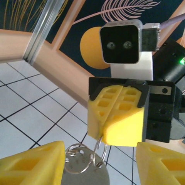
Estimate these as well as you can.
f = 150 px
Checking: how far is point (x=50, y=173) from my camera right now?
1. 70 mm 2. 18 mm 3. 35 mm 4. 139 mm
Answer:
1.
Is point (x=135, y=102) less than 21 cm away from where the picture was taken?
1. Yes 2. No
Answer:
1.
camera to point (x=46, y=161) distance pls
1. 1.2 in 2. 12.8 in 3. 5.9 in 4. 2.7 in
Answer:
4.
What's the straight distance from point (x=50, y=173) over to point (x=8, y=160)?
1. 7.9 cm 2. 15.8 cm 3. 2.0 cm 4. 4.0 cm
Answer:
3.
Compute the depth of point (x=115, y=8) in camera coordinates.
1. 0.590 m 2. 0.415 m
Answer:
1.
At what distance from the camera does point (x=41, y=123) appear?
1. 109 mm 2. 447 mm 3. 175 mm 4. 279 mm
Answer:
2.
